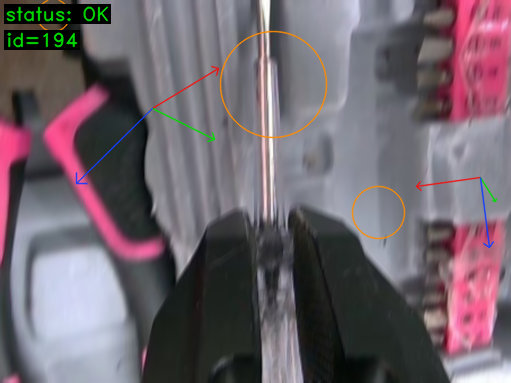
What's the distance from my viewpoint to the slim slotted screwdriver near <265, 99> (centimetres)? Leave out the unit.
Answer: 10.2
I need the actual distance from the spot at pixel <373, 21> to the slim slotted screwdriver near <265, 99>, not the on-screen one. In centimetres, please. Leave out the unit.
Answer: 4.0
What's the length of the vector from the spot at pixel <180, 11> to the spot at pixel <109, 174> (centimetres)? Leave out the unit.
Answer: 4.1
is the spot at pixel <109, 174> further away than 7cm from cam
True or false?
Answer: True.
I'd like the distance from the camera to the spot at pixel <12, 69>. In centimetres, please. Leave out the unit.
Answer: 9.3
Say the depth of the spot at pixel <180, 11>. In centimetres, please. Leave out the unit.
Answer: 9.7
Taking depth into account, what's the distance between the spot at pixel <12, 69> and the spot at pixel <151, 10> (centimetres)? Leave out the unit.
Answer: 3.3
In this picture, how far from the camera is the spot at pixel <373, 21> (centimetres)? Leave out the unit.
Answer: 11.8
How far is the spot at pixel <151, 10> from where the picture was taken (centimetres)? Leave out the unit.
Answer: 9.7
